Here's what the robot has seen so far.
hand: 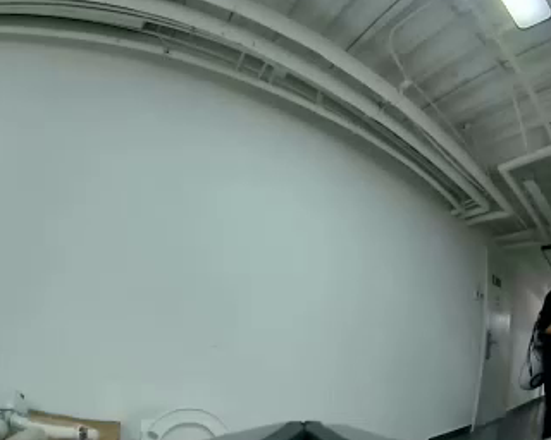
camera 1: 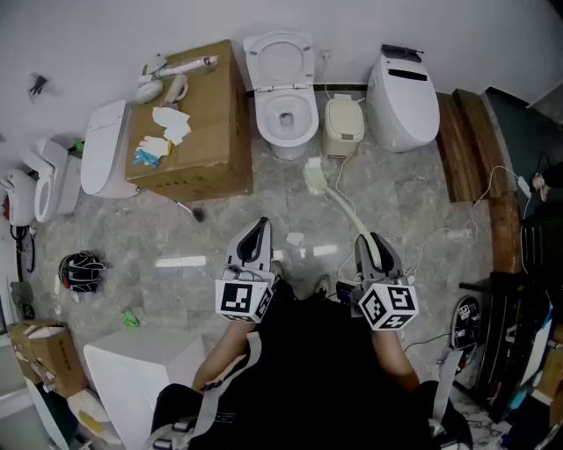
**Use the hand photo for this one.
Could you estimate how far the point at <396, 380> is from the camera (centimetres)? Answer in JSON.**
{"answer_cm": 143}

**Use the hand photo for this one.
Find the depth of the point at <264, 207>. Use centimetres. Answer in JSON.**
{"answer_cm": 143}

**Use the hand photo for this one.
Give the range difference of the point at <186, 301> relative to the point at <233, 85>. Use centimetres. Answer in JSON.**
{"answer_cm": -55}

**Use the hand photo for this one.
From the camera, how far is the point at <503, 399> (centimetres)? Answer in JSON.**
{"answer_cm": 207}

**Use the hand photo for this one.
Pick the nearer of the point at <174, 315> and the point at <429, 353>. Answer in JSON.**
{"answer": "point at <174, 315>"}

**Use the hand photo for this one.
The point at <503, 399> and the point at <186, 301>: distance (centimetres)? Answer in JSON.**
{"answer_cm": 393}

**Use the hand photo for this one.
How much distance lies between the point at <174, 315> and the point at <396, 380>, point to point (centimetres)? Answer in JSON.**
{"answer_cm": 151}

